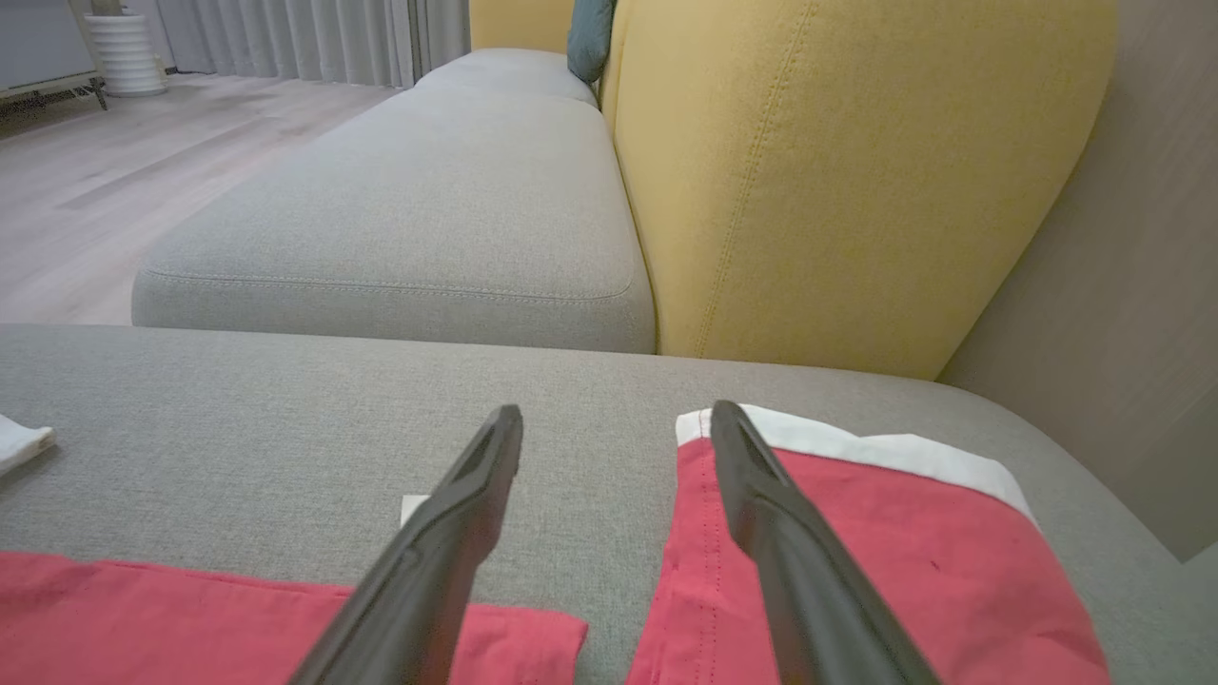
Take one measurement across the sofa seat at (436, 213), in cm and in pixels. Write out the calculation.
Real size ≈ 50.9 cm
Edges: (215, 201), (633, 224)
Apparent size = √((633 - 215)² + (224 - 201)²) = 419 px
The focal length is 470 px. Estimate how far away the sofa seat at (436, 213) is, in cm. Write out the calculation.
Distance = focal length × real size / apparent size = 470 × 50.9 / 419 = 57.1 cm
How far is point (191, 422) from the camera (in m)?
0.25
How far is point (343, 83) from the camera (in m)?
3.02
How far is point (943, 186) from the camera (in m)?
0.37
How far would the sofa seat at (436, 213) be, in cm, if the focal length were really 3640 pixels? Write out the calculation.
Distance = focal length × real size / apparent size = 3640 × 50.9 / 419 = 442.2 cm
